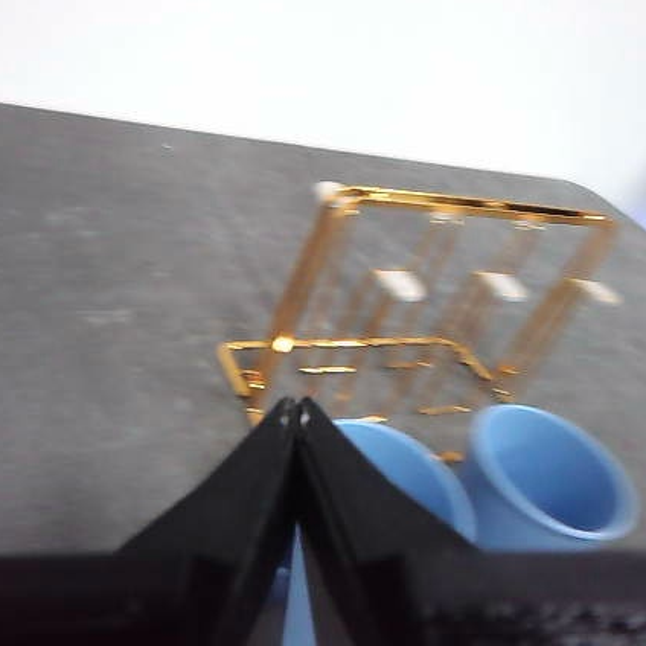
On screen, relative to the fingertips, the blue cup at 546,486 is lower.
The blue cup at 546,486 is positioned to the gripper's right.
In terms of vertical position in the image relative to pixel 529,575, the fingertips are further up.
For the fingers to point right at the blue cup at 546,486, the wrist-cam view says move down.
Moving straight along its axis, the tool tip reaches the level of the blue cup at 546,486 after 8.4 in.
